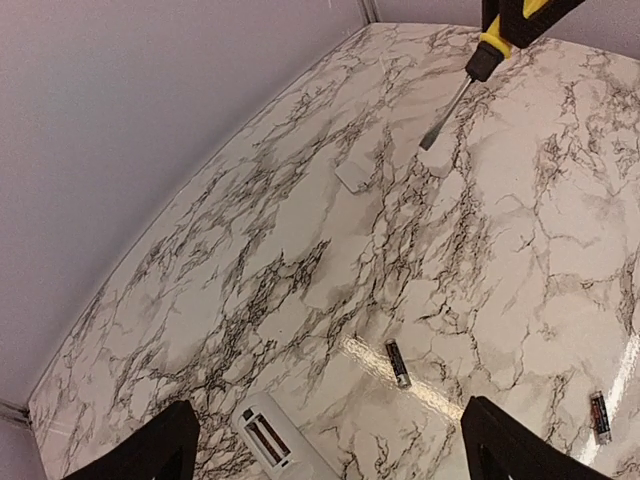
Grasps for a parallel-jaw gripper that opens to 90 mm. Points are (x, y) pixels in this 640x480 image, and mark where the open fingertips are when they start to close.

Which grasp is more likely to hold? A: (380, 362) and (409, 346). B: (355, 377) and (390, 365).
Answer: A

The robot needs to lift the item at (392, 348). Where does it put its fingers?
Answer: [[380, 370], [416, 357]]

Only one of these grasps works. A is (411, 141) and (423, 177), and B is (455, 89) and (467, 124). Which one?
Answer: B

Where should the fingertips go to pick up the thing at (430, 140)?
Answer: [[411, 125], [468, 108]]

